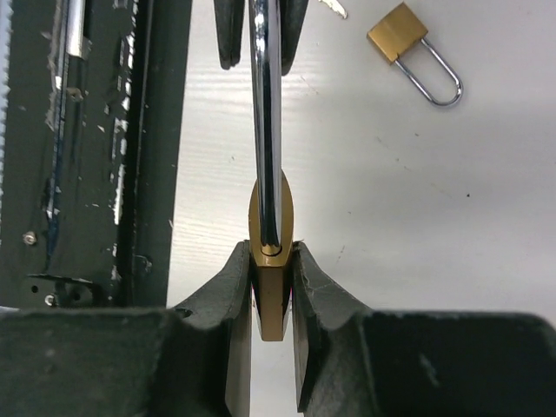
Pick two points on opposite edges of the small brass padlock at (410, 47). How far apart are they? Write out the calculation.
True size ≈ 7.2 cm
Edge pixels: (384, 17), (456, 101)
Apparent size = √((456 − 384)² + (101 − 17)²) = 111 px
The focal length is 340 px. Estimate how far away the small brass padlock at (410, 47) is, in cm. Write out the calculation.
Depth = focal length × true size / apparent size = 340 × 7.2 / 111 = 22.1 cm
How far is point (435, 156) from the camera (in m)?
0.226
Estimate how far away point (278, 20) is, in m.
0.073
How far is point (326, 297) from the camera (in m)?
0.086
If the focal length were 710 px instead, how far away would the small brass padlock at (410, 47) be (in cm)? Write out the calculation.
Depth = focal length × true size / apparent size = 710 × 7.2 / 111 = 46.1 cm
